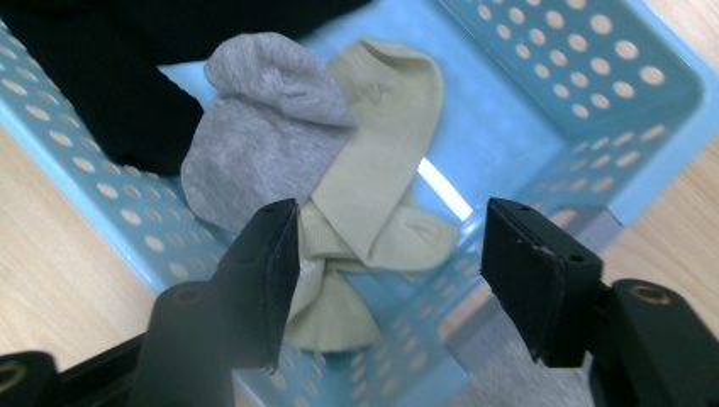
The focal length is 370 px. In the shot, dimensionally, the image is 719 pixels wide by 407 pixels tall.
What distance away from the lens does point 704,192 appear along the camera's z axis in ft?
0.719

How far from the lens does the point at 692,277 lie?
21.8 cm

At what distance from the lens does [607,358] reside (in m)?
0.065

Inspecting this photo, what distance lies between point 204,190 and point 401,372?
134mm

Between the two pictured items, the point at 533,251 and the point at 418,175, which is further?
the point at 418,175

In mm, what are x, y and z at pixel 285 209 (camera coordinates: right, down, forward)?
(-19, 2, 97)

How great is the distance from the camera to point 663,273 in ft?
0.716

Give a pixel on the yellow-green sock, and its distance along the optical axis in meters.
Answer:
[382,153], 0.210 meters

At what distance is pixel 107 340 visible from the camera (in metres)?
0.219

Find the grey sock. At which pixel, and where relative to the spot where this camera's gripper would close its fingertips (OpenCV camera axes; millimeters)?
(261, 128), offset (-63, -49, 95)

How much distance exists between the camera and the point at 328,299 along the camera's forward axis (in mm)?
197

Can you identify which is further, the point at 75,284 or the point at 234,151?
the point at 75,284

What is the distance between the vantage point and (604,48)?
0.160 metres

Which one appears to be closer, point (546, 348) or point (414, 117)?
point (546, 348)

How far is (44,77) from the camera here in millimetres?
183

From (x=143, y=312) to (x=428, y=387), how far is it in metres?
0.176

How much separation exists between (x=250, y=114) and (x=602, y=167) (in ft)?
0.591

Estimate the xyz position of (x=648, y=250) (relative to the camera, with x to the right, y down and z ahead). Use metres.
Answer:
(0.173, 0.028, 0.219)

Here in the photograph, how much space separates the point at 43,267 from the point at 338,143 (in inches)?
7.65
